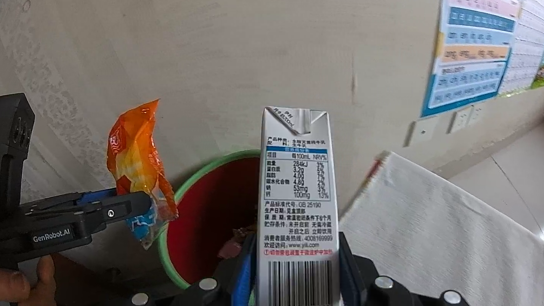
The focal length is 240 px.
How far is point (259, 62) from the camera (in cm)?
30.2
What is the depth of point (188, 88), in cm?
29.3
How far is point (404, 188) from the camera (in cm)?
33.7
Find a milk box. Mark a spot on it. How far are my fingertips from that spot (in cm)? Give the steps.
Where the fingertips would meet: at (297, 244), depth: about 12.9 cm
Milk box: at (297, 208), depth: about 10.8 cm
Ahead = object depth - fingertip depth = 10.8 - 12.9 = -2.1 cm
Right of the fingertips: about 0.0 cm
Down from the fingertips: about -2.3 cm
Straight-line distance = sqrt(ahead^2 + right^2 + down^2) = sqrt((-2.1)^2 + 0.0^2 + (-2.3)^2) = 3.1 cm
